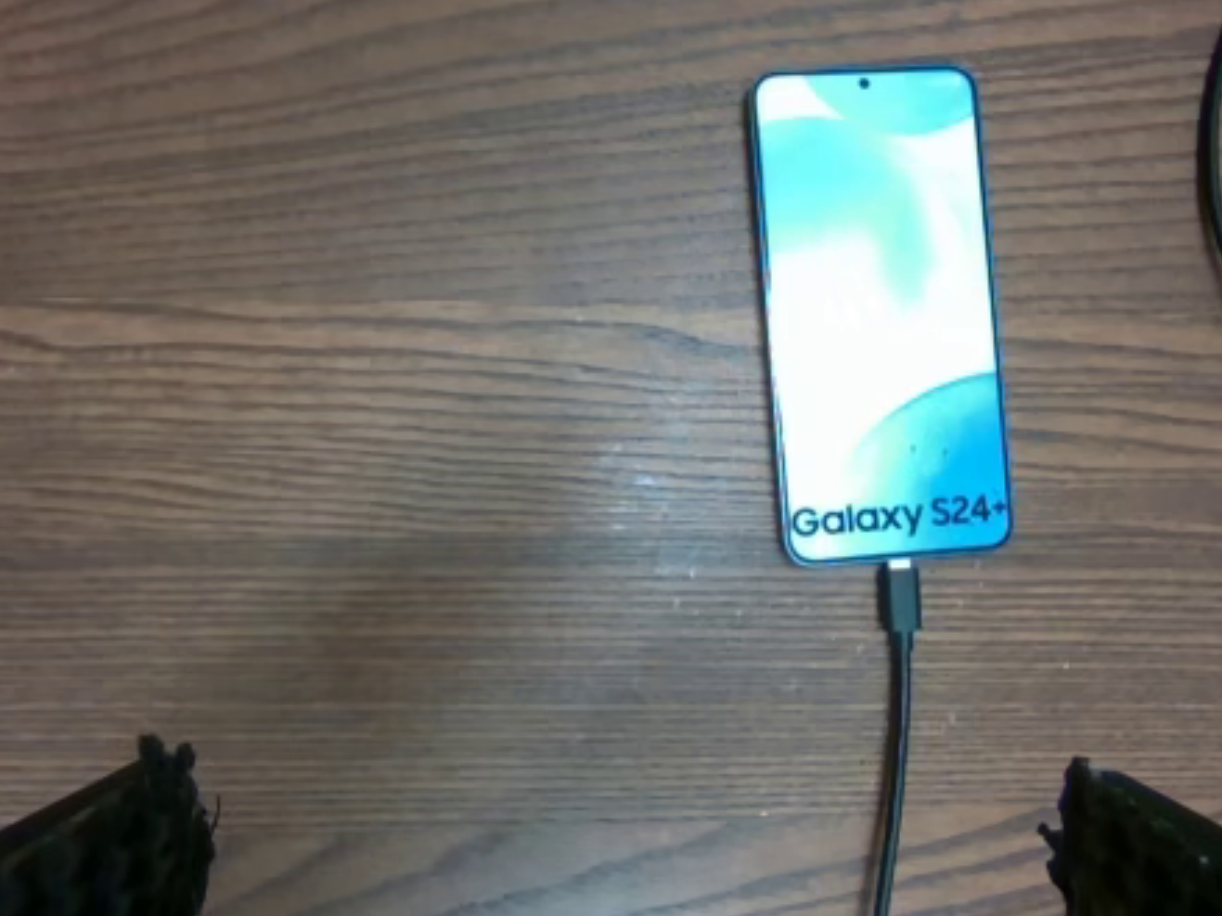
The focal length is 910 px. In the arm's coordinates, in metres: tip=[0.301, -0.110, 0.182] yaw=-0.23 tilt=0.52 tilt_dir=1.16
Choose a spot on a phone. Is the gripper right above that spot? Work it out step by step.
Phone: pixel (864, 135)
Spot straight below the gripper: (570, 628)
Offset right in the image: about 0.090 m
Offset up in the image: about 0.159 m
Image right, in the arm's axes = (cos(yaw), sin(yaw)) = (cos(-0.23), sin(-0.23)) = (0.974, -0.228)
Image up, in the arm's axes = (-sin(yaw), cos(yaw)) = (0.228, 0.974)
Move = offset right * image right + offset up * image up = 0.090 * (0.974, -0.228) + 0.159 * (0.228, 0.974) = (0.124, 0.134) m
Goal = tip + move = (0.301, -0.110) + (0.124, 0.134) = (0.425, 0.024) m
Length of the move = sqrt(0.124^2 + 0.134^2) = 0.183 m
Lined up (within 0.02 m)? 0.183 >= 0.02, so no
